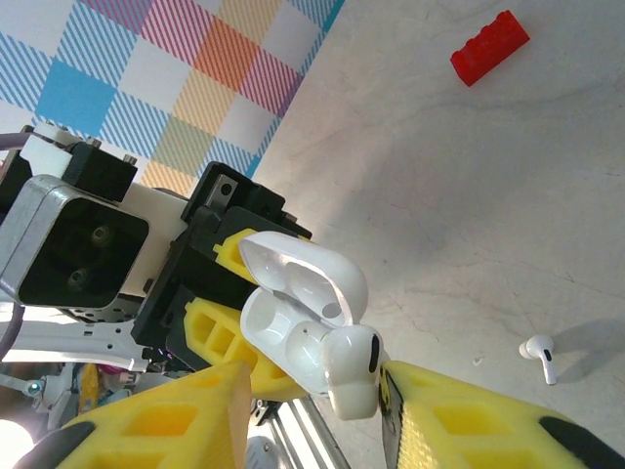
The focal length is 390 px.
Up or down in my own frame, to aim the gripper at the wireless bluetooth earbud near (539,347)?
down
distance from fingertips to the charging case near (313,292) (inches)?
approximately 1.1 in
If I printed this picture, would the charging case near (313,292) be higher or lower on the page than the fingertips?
higher
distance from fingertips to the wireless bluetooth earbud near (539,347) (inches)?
approximately 9.1 in
